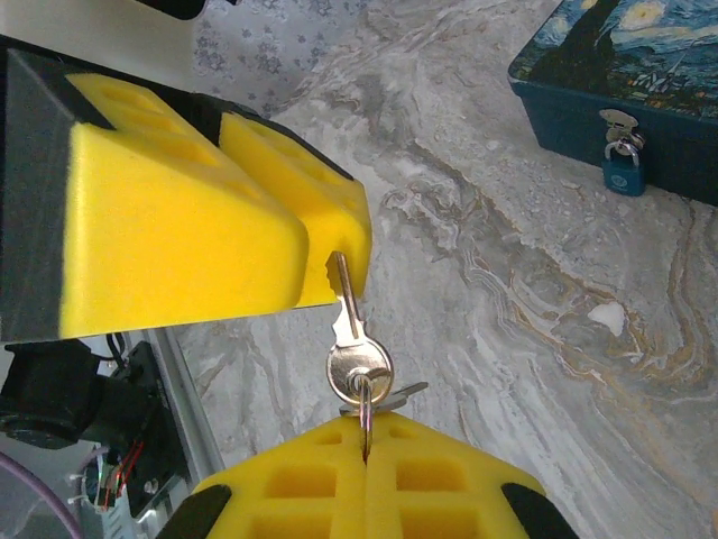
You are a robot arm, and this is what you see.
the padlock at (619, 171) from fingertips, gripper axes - 6.5in to the right / 0.4in up / 8.2in forward.
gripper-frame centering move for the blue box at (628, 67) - 6.0in to the right / 2.8in up.
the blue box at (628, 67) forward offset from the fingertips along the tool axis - 7.9in.
